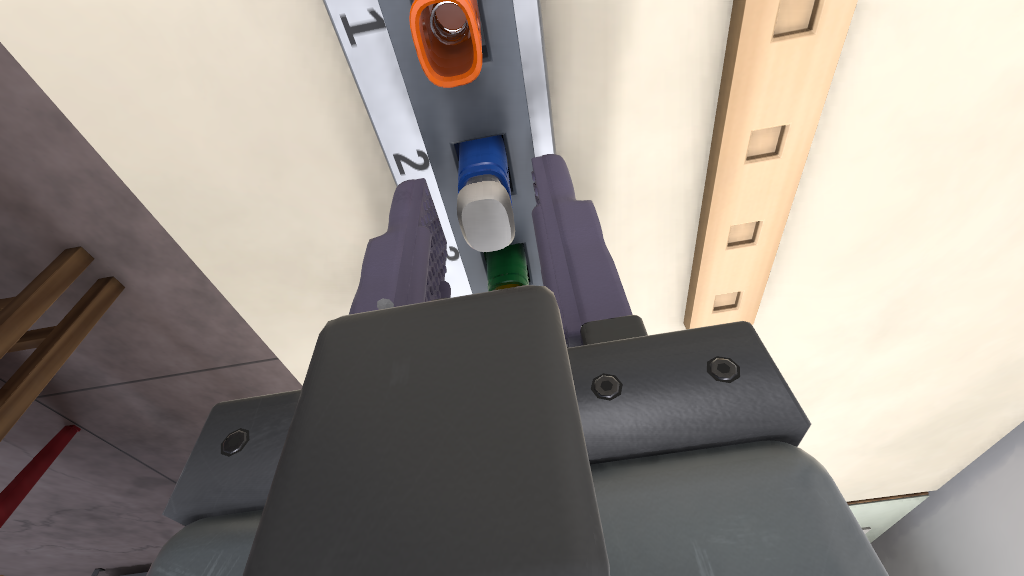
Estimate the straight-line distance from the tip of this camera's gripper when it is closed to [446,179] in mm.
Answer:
30

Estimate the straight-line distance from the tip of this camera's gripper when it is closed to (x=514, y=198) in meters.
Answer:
0.032

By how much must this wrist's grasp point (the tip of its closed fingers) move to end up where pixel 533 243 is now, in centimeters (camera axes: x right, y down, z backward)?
(1.9, 1.0, -4.6)

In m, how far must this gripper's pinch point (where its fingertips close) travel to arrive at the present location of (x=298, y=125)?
0.092

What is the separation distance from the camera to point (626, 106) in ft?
0.615

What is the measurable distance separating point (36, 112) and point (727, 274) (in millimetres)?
1318

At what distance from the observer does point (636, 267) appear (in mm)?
251

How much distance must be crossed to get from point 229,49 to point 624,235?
187 mm

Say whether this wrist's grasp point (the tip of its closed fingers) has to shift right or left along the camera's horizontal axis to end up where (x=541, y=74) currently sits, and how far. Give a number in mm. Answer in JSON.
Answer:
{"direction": "right", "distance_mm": 20}

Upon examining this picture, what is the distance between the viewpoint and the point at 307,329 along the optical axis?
0.269 meters

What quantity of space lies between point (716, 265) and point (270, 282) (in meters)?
0.241

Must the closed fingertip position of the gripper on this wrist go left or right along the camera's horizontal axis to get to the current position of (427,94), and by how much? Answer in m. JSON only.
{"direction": "left", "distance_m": 0.020}

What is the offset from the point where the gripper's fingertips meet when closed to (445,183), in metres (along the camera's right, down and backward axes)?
(-0.017, -0.012, -0.022)

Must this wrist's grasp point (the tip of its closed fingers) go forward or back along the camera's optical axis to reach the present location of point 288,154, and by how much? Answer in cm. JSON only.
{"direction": "forward", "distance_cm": 3.7}

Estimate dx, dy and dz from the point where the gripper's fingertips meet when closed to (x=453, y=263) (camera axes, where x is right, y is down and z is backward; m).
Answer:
(-0.021, 0.017, -0.075)

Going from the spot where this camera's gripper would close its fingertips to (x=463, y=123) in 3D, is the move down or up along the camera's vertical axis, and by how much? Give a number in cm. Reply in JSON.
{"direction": "up", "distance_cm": 3.0}

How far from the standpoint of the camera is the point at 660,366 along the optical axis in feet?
0.230

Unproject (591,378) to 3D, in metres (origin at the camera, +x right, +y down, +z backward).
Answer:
(0.013, 0.014, -0.071)

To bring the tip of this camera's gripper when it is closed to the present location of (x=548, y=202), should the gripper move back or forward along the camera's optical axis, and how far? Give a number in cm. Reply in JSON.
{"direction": "back", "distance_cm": 3.1}

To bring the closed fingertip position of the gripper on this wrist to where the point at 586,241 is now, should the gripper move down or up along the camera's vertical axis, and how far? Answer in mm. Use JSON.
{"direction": "down", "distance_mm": 18}
